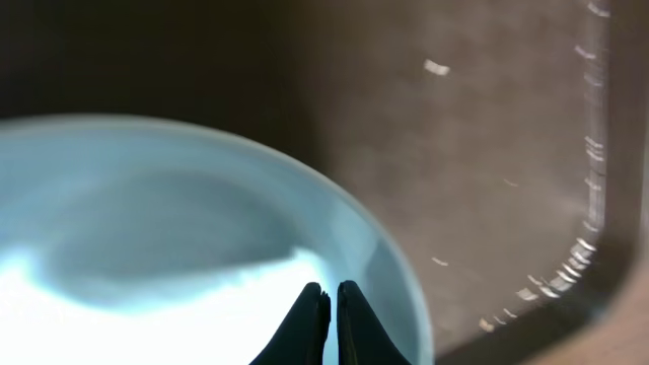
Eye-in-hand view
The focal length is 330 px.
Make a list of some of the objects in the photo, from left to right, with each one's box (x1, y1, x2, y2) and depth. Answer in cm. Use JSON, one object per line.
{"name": "brown tray", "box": [0, 0, 649, 364], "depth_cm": 12.6}
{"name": "white plate", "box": [0, 116, 433, 365], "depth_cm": 9.3}

